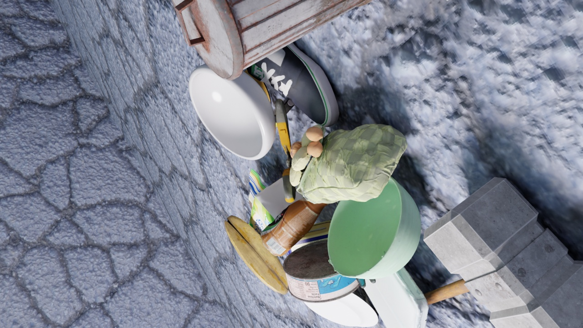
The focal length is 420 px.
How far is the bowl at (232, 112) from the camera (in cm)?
69.2
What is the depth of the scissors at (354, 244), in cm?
66.2
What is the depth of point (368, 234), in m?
0.544
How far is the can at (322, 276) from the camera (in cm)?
70.5
